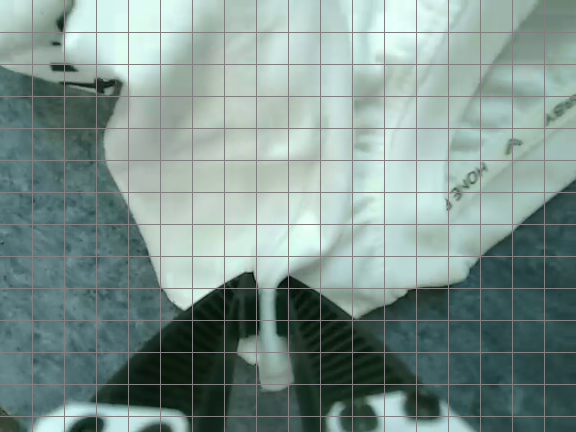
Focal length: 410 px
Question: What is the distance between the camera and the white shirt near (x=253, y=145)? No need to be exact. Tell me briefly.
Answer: 5 in or so.

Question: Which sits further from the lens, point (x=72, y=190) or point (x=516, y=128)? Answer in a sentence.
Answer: Point (x=72, y=190), it's more distant.

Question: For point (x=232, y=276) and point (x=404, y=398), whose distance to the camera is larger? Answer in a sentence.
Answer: That would be point (x=232, y=276).

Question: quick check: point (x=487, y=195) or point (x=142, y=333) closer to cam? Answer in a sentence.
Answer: The nearer one is point (x=487, y=195).

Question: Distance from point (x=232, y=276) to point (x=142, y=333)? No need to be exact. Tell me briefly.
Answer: Estimated: 2 in.

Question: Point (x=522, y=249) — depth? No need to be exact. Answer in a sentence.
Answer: Its depth is about 6 in.

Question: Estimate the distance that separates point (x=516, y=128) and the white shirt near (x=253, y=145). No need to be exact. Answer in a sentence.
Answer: It's about 3 in.

